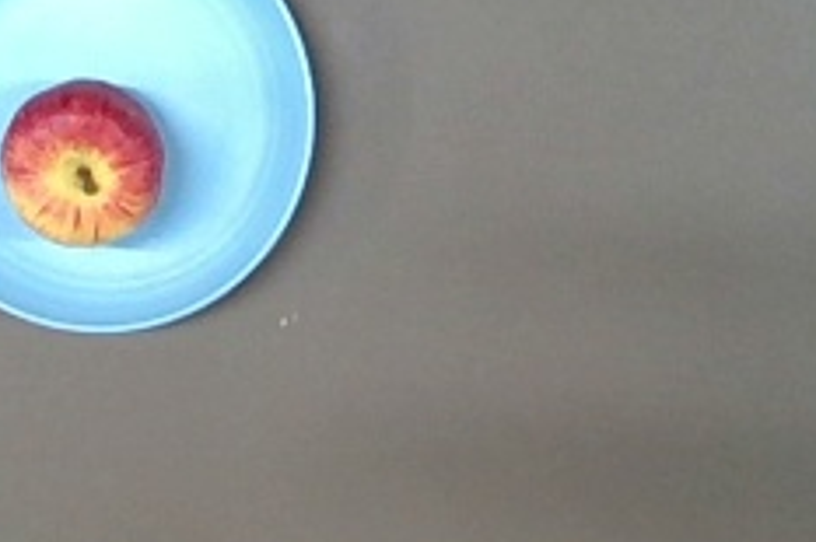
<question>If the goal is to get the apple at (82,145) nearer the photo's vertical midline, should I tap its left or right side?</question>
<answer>left</answer>
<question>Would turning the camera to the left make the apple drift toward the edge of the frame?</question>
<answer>no</answer>
